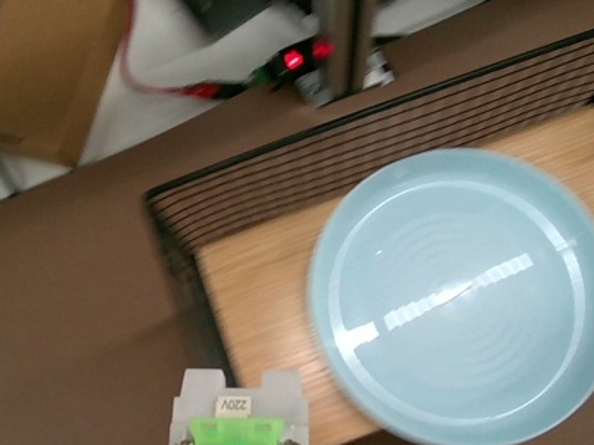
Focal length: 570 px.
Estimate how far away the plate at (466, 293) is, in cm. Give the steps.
True size ≈ 18.3 cm
Edge pixels: (398, 163), (534, 436)
Size in pixels = sqrt((534 - 398)^2 + (436 - 163)^2) = 305 px
Depth = focal length * true size / size in pixels = 570 * 18.3 / 305 = 34.2 cm
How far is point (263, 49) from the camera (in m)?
0.595
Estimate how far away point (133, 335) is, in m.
0.535
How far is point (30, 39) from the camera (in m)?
0.571
